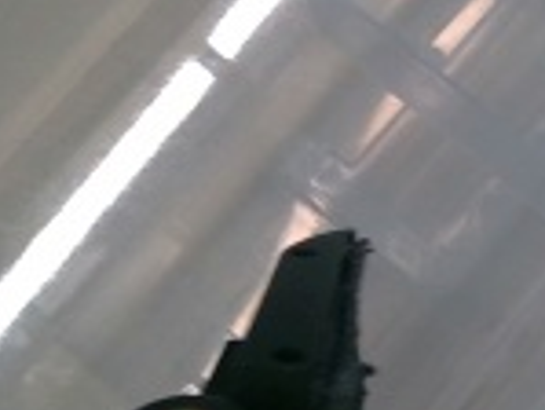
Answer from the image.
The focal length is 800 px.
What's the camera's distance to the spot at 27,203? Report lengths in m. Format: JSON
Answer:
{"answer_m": 0.300}
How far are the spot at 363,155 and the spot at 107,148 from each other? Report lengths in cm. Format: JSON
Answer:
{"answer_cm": 9.1}
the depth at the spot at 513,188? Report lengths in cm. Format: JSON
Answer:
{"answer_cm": 27.2}
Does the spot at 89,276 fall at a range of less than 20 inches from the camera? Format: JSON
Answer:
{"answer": true}
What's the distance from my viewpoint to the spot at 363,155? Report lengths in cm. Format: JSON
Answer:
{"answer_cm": 28.4}
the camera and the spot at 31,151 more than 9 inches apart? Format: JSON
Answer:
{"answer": true}
